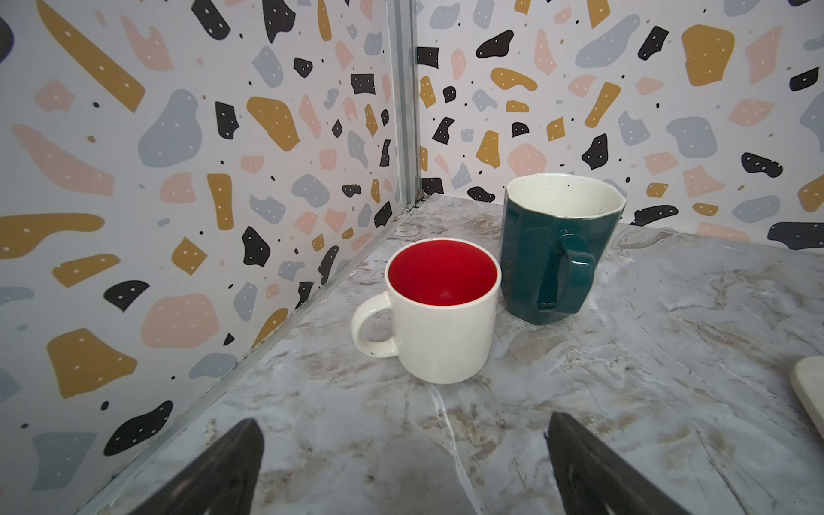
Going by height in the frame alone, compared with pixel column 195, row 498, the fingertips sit higher.
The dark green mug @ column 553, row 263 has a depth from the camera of 21.5 cm.
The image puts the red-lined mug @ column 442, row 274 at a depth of 25.2 cm.
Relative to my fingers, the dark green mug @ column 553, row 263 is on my right.
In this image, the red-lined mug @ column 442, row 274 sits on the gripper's right.
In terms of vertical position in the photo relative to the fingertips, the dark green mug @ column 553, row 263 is further up.
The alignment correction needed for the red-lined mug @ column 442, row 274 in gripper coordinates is 3.1 cm right and 3.0 cm down.
